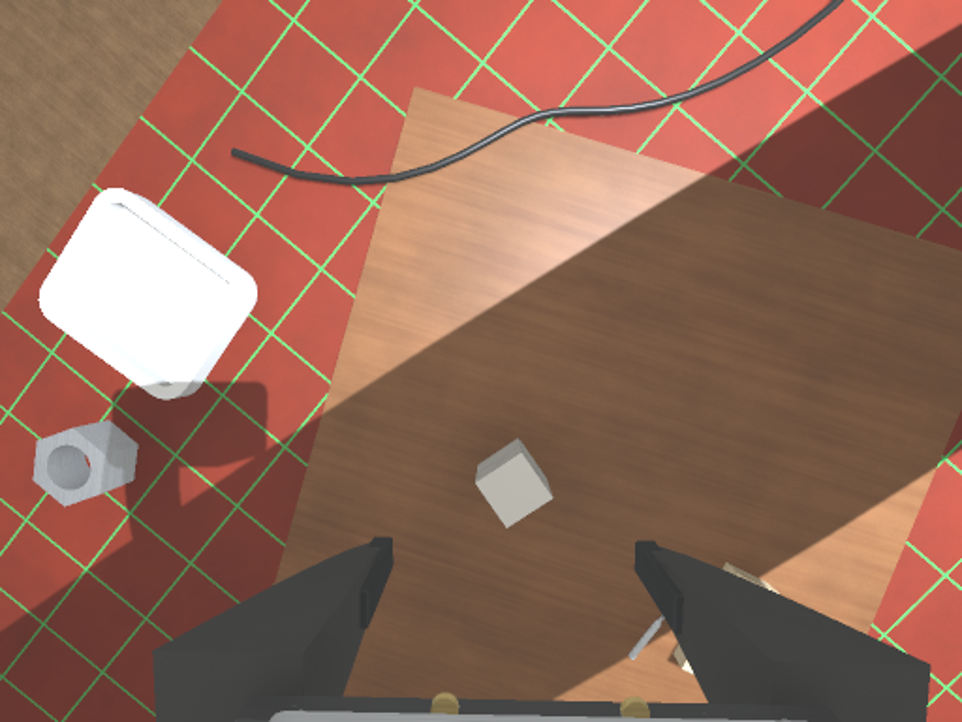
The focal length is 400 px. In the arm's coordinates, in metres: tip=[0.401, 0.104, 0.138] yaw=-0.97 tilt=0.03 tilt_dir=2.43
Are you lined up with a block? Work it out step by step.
Block: pixel (513, 484)
Spot straight below the gripper: (509, 490)
Gap right in the picture ~ 0.002 m
Gap up in the picture ~ 0.003 m
Picture right, in the arm's axes = (cos(yaw), sin(yaw)) = (cos(-0.97), sin(-0.97)) = (0.565, -0.825)
Picture up, in the arm's axes = (-sin(yaw), cos(yaw)) = (0.825, 0.565)
Move = gap right * picture right + gap up * picture up = 0.002 * (0.565, -0.825) + 0.003 * (0.825, 0.565) = (0.004, 0.000) m
Target = tip + move = (0.401, 0.104) + (0.004, 0.000) = (0.405, 0.104) m
Length of the move = sqrt(0.004**2 + 0.000**2) = 0.004 m
Lined up (within 0.02 m)? 0.004 < 0.02, so yes
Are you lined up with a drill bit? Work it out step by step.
Drill bit: pixel (645, 638)
Spot straight below the gripper: (509, 490)
Gap right in the picture ~ 0.079 m
Gap up in the picture ~ -0.094 m
Picture right, in the arm's axes = (cos(yaw), sin(yaw)) = (cos(-0.97), sin(-0.97)) = (0.565, -0.825)
Picture up, in the arm's axes = (-sin(yaw), cos(yaw)) = (0.825, 0.565)
Move = gap right * picture right + gap up * picture up = 0.079 * (0.565, -0.825) + (-0.094) * (0.825, 0.565) = (-0.033, -0.118) m
Target = tip + move = (0.401, 0.104) + (-0.033, -0.118) = (0.368, -0.014) m
Length of the move = sqrt((-0.033)**2 + (-0.118)**2) = 0.123 m
Lined up (within 0.02 m)? 0.123 >= 0.02, so no
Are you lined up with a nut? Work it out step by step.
Nut: pixel (72, 465)
Spot straight below the gripper: (509, 490)
Gap right in the picture ~ -0.249 m
Gap up in the picture ~ 0.001 m
Picture right, in the arm's axes = (cos(yaw), sin(yaw)) = (cos(-0.97), sin(-0.97)) = (0.565, -0.825)
Picture up, in the arm's axes = (-sin(yaw), cos(yaw)) = (0.825, 0.565)
Move = gap right * picture right + gap up * picture up = -0.249 * (0.565, -0.825) + 0.001 * (0.825, 0.565) = (-0.140, 0.206) m
Target = tip + move = (0.401, 0.104) + (-0.140, 0.206) = (0.261, 0.310) m
Length of the move = sqrt((-0.140)**2 + 0.206**2) = 0.249 m
Lined up (within 0.02 m)? 0.249 >= 0.02, so no
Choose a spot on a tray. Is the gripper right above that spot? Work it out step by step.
Tray: pixel (147, 294)
Spot straight below the gripper: (509, 490)
Gap right in the picture ~ -0.203 m
Gap up in the picture ~ 0.099 m
Picture right, in the arm's axes = (cos(yaw), sin(yaw)) = (cos(-0.97), sin(-0.97)) = (0.565, -0.825)
Picture up, in the arm's axes = (-sin(yaw), cos(yaw)) = (0.825, 0.565)
Move = gap right * picture right + gap up * picture up = -0.203 * (0.565, -0.825) + 0.099 * (0.825, 0.565) = (-0.033, 0.223) m
Target = tip + move = (0.401, 0.104) + (-0.033, 0.223) = (0.368, 0.327) m
Length of the move = sqrt((-0.033)**2 + 0.223**2) = 0.225 m
Lined up (within 0.02 m)? 0.225 >= 0.02, so no
